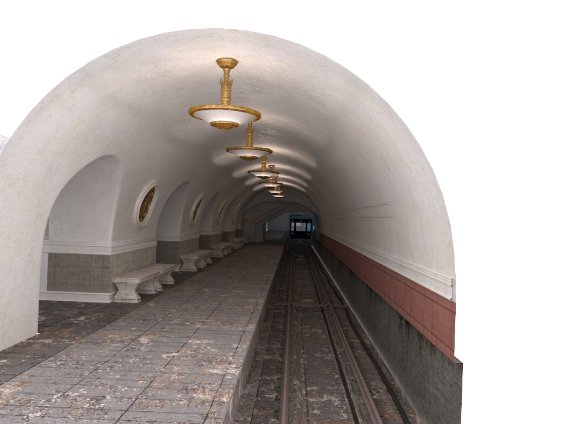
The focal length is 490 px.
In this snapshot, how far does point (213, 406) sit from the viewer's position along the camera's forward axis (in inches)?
188

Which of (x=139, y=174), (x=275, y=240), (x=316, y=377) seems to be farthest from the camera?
(x=275, y=240)

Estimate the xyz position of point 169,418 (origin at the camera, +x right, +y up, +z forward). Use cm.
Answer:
(-103, -187, 444)

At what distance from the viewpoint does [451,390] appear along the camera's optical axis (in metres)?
5.89

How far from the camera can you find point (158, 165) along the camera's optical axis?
1112 cm

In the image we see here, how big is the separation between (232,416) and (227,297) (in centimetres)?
598

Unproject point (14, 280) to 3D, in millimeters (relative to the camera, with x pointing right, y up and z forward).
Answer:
(-3616, -918, 6591)

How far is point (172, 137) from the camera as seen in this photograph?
1025 cm

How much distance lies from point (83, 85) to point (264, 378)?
224 inches

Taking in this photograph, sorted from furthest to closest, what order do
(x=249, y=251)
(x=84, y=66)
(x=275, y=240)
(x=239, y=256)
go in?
(x=275, y=240) > (x=249, y=251) > (x=239, y=256) > (x=84, y=66)

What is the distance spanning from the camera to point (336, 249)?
821 inches

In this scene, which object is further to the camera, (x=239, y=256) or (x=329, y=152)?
(x=239, y=256)

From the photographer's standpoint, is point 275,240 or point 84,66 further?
point 275,240

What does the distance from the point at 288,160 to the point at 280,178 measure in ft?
29.8

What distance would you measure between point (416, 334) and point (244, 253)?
17.5m

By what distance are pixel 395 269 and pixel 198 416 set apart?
5.13 metres

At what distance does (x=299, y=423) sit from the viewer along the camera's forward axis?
7.00 metres

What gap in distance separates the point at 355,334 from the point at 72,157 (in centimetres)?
812

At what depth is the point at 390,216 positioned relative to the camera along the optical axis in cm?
884

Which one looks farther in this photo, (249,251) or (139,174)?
(249,251)

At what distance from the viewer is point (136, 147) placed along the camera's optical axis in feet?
30.2

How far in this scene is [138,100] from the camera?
7483 mm

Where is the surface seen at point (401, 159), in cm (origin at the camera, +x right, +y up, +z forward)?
(161, 71, 659)
